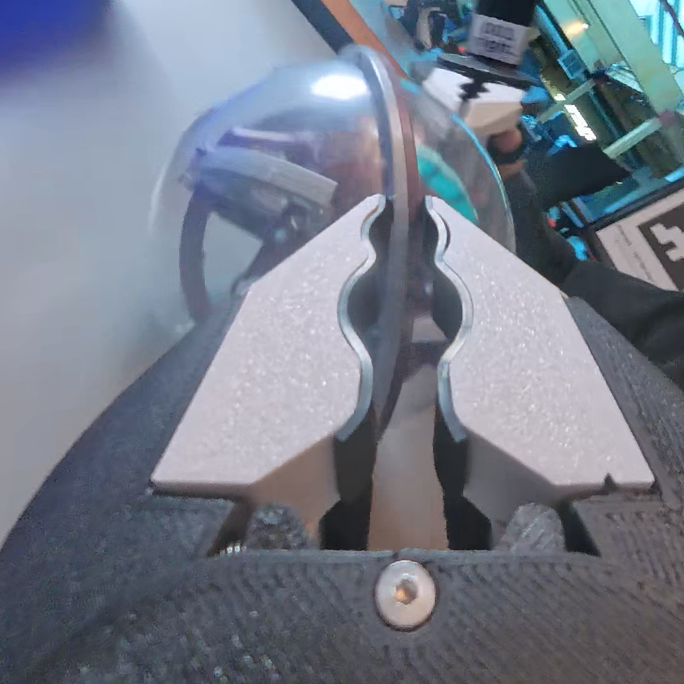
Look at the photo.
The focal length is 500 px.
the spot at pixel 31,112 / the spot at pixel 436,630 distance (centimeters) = 28.0
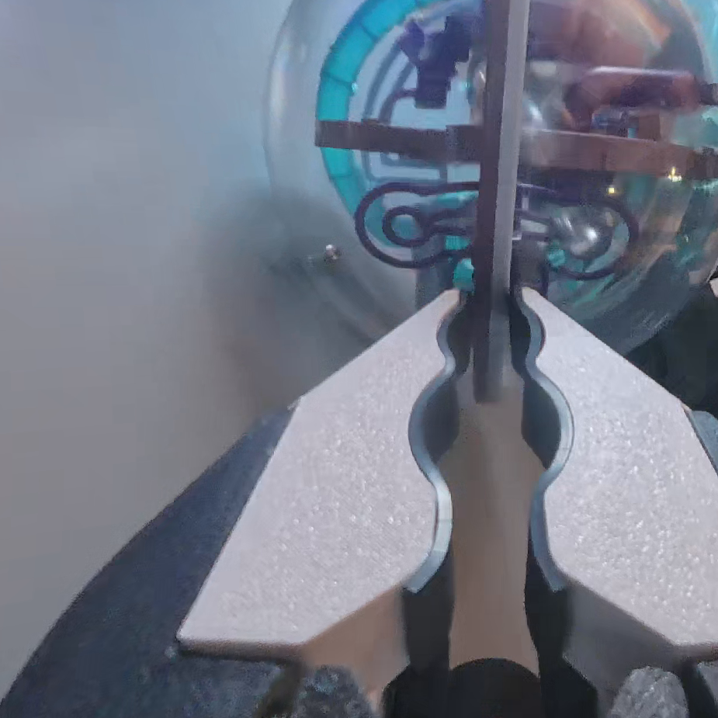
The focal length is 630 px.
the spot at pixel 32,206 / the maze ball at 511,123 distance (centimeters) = 10.3
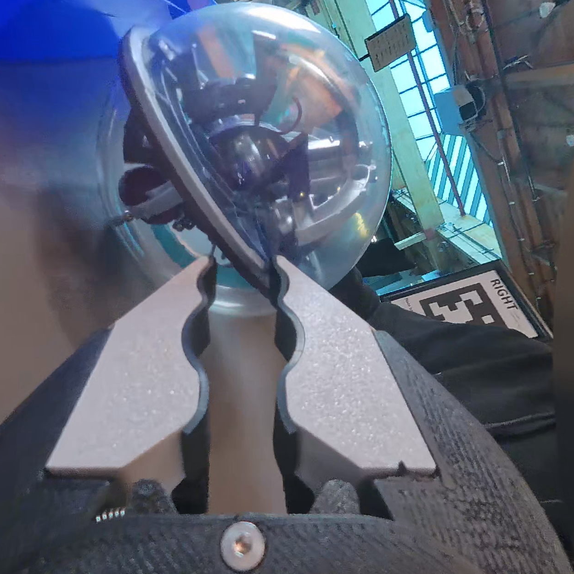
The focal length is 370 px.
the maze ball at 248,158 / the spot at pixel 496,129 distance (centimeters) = 615.2
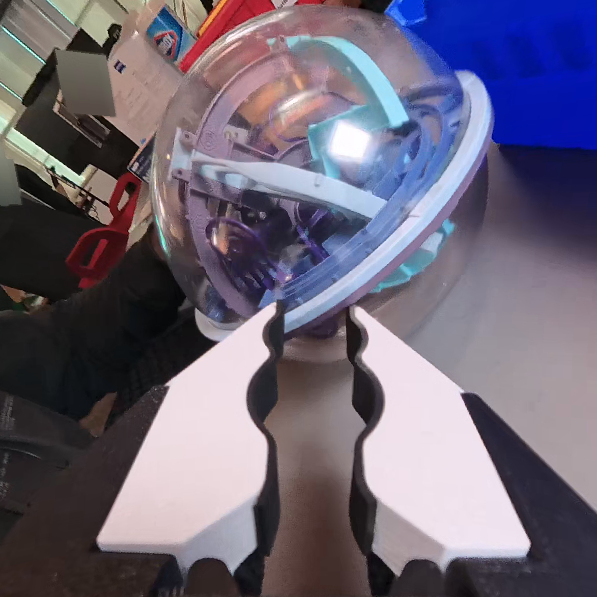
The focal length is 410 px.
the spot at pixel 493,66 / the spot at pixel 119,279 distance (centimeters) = 37.2
